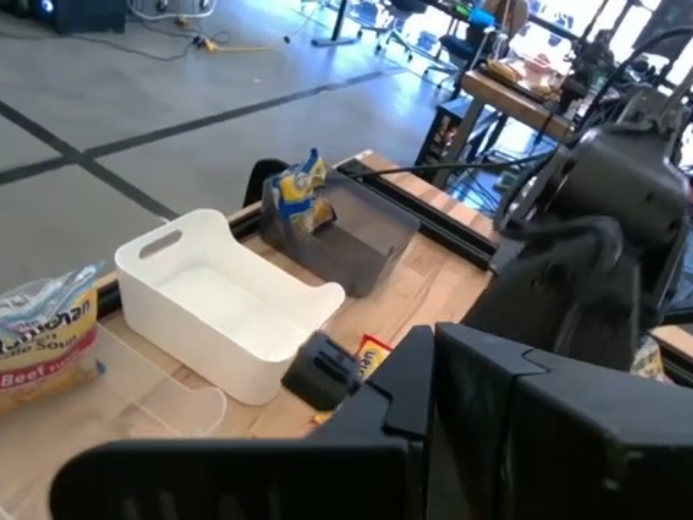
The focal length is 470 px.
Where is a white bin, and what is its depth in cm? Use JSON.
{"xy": [221, 309], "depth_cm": 51.6}
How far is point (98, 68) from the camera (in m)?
2.534
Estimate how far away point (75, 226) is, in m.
1.630
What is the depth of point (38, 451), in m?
0.357
